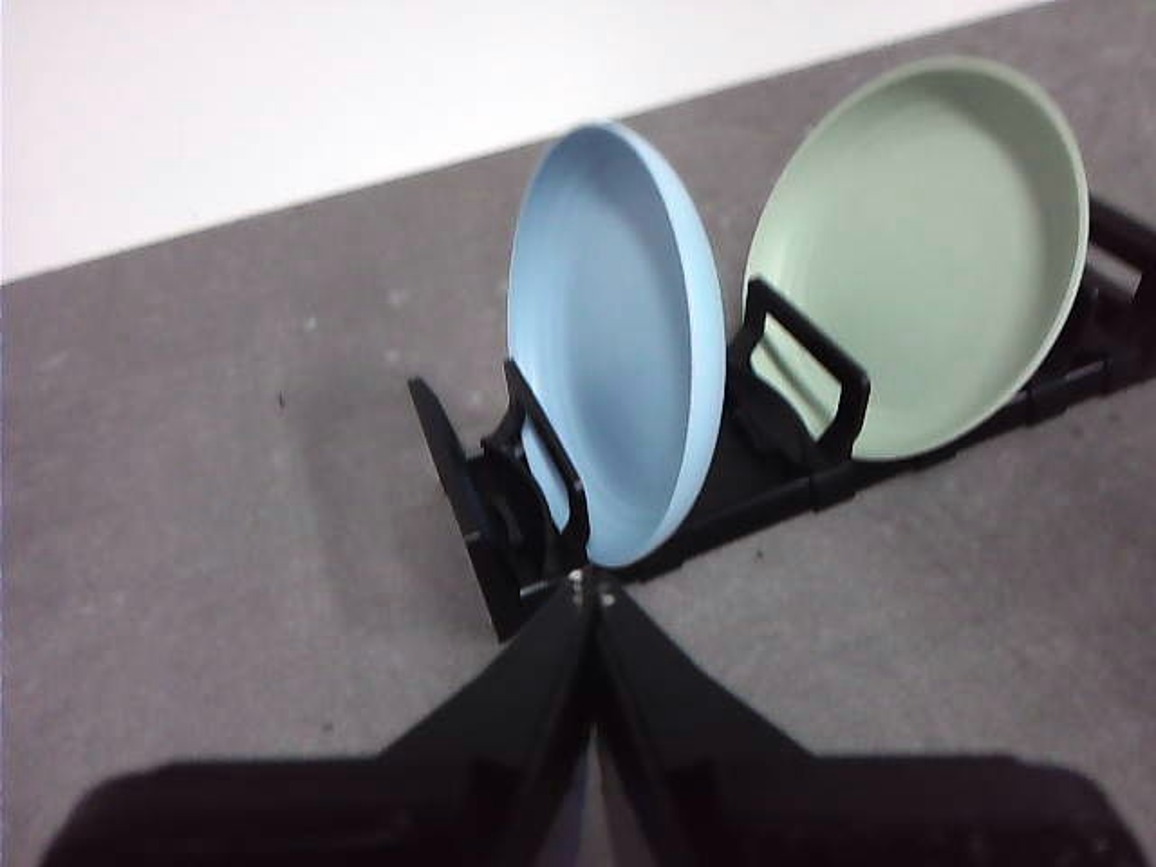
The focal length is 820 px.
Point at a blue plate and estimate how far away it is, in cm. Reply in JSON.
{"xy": [615, 345], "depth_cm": 40.2}
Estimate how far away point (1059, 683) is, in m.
0.35
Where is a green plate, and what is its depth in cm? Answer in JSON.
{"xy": [922, 253], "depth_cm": 43.1}
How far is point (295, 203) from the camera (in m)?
0.74
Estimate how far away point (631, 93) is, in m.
0.80
